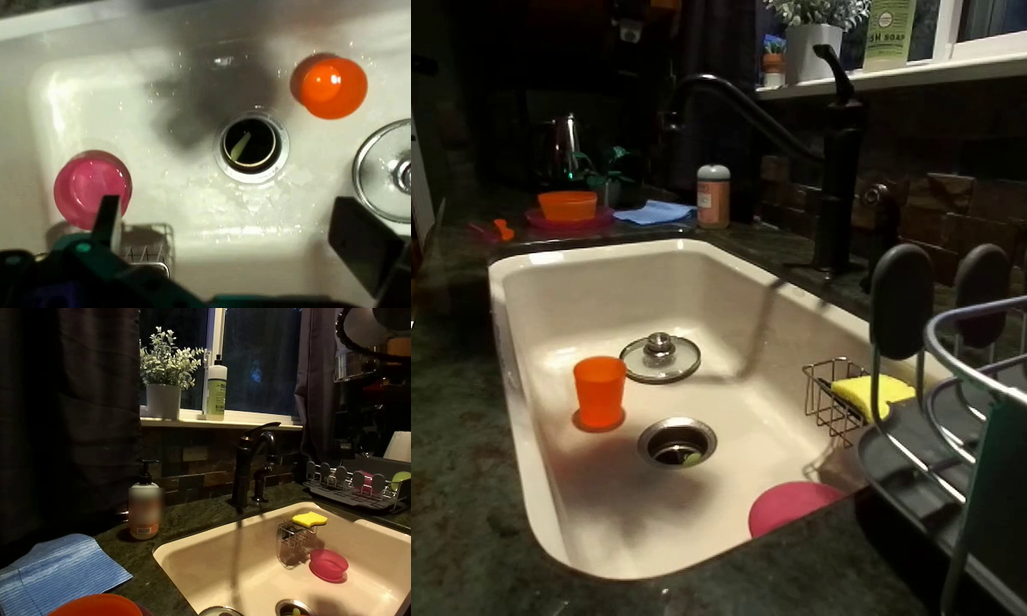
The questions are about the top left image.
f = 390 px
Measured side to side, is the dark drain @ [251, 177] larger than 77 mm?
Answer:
Yes.
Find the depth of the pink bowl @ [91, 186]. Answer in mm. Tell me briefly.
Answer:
Depth: 646 mm.
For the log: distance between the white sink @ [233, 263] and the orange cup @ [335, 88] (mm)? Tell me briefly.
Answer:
Close to 304 mm.
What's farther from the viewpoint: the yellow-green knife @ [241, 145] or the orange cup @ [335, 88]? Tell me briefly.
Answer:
the yellow-green knife
